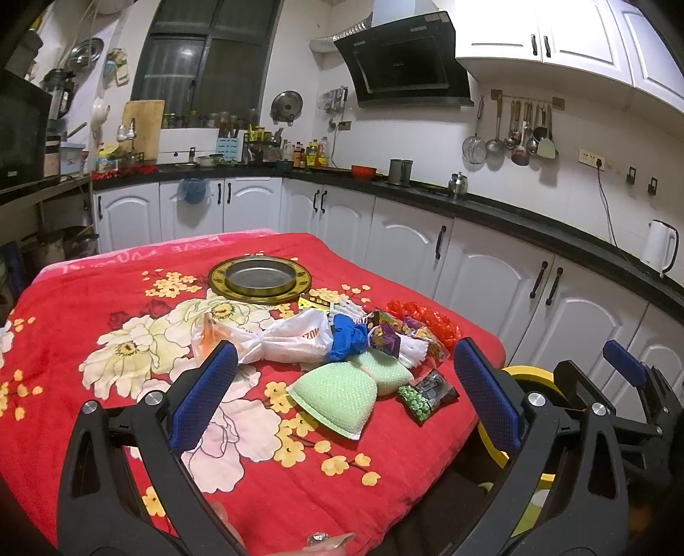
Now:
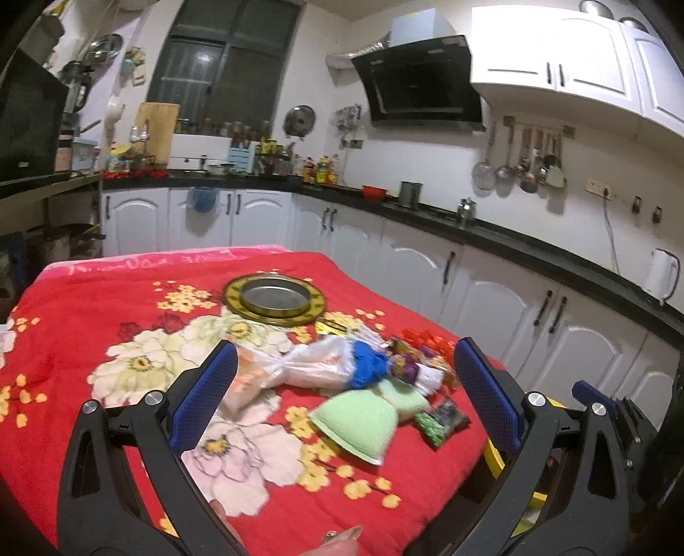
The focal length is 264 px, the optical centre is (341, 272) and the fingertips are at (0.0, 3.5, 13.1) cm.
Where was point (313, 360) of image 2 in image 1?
[290, 334]
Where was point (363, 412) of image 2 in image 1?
[341, 385]
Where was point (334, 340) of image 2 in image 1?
[312, 313]
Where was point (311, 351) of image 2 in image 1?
[289, 325]
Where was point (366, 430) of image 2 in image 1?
[345, 404]
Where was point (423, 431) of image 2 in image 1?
[407, 404]
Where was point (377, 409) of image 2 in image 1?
[356, 382]
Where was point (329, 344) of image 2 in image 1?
[307, 317]
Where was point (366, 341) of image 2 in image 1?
[346, 314]
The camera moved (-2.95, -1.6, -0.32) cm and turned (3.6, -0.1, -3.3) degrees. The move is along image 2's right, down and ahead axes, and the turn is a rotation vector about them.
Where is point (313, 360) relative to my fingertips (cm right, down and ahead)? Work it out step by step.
In image 1: (290, 334)
Lens distortion: small
With the camera's turn undone = (290, 334) rotated by (-3.6, 0.1, 3.3) degrees = (286, 349)
Disparity in x = 286 - 313 = -27 px
Pixels from centre = 286 - 341 = -55 px
Depth = (focal length * move right - pixels from centre * move ahead) / disparity = (264 * (-2.95) - (-55) * (-0.32)) / (-27) = (-778.8 - 17.6) / (-27) = -796.4 / (-27) = 29.5 cm
Right of the camera ≈ -3.4 cm
Down from the camera ≈ 10.2 cm
Offset = (right, down, depth) - fingertips = (-3.4, 10.2, 29.5) - (0.0, 3.5, 13.1) = (-3.4, 6.7, 16.4) cm
Between the fingers? no
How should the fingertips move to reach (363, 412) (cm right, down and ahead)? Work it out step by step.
In image 1: (341, 385)
Lens distortion: too large to triangulate
Depth by eye ≈ 23.9 cm
Right of the camera ≈ 2.1 cm
Down from the camera ≈ 14.1 cm
Offset = (right, down, depth) - fingertips = (2.1, 14.1, 23.9) - (0.0, 3.5, 13.1) = (2.1, 10.6, 10.8) cm
Between the fingers? no
